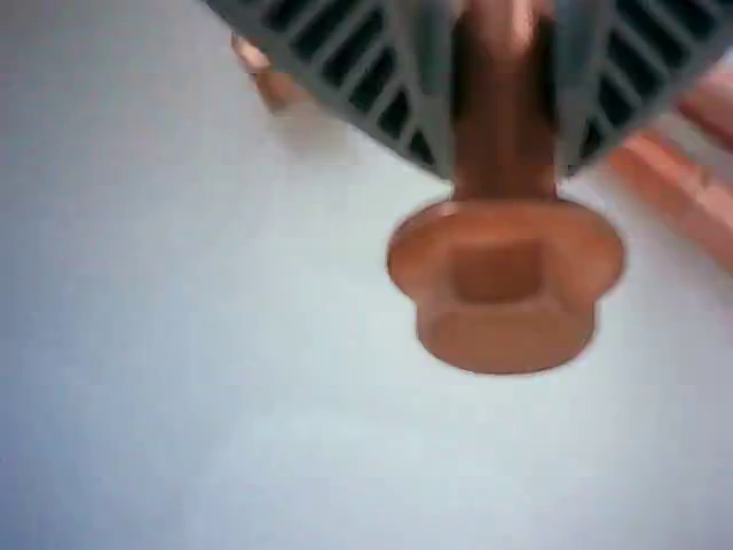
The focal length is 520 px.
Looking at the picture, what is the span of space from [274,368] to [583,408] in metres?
0.12

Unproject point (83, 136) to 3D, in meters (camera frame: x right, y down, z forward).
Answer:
(-0.083, -0.040, 0.160)

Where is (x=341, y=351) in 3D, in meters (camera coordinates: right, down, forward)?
(-0.005, 0.031, 0.193)

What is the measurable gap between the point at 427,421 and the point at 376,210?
0.294 ft

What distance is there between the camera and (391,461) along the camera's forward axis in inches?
8.43

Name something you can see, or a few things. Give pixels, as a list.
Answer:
- copper bolt (504, 288)

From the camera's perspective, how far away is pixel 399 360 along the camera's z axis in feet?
0.64

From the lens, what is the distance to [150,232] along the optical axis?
0.568ft

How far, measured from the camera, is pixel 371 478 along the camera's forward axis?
0.22 metres

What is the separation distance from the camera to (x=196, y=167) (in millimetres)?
164

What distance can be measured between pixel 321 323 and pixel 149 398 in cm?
7.3

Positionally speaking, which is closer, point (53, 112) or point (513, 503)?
point (53, 112)

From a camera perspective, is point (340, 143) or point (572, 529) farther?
point (572, 529)

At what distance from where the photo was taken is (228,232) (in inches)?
6.83

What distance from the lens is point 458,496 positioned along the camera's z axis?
0.730ft

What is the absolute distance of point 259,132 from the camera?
6.32 inches

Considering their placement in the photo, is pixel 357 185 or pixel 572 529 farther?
pixel 572 529
